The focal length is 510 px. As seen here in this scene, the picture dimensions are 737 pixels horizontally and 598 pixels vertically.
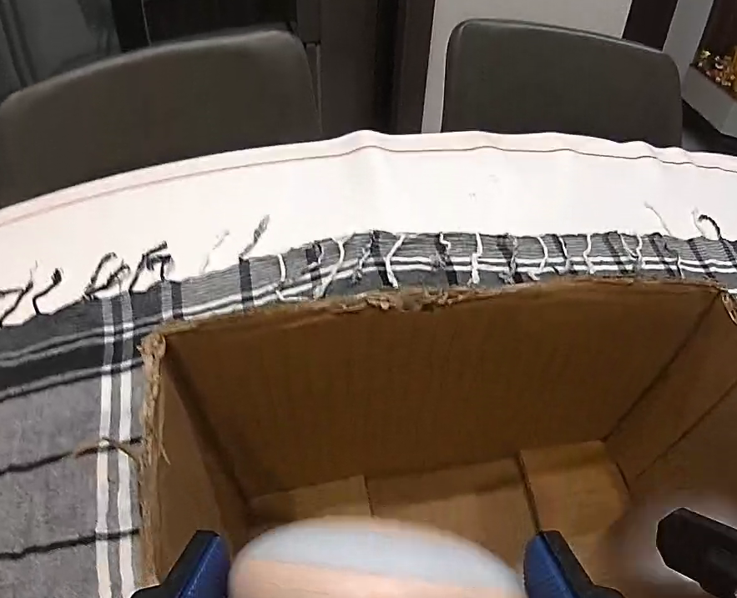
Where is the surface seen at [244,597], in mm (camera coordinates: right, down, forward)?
(-27, 62, 93)

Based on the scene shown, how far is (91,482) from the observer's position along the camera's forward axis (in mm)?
266

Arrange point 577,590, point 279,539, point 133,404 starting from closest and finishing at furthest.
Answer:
point 577,590, point 279,539, point 133,404

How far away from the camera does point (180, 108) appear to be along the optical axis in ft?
1.603

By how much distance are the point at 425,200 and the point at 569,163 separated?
19.1cm

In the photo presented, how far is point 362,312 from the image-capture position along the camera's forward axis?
0.161 metres

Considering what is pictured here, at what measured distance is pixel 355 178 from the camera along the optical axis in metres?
0.474

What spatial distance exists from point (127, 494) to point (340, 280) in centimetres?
21.0

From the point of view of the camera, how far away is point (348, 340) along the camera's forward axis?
0.169m

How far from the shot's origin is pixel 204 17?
2663mm

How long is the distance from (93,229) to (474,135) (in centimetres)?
39.8

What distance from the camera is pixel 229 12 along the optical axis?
268.5 centimetres

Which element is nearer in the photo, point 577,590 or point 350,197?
point 577,590

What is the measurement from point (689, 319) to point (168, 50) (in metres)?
0.517

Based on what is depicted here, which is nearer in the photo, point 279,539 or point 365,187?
point 279,539

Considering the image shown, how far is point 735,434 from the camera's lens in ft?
0.586

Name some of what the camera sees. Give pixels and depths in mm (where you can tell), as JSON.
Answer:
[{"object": "pale blue band", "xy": [396, 545]}, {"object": "open cardboard box", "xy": [425, 374], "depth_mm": 193}]

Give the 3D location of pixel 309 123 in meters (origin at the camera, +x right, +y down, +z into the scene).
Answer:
(-0.061, -0.188, 0.520)
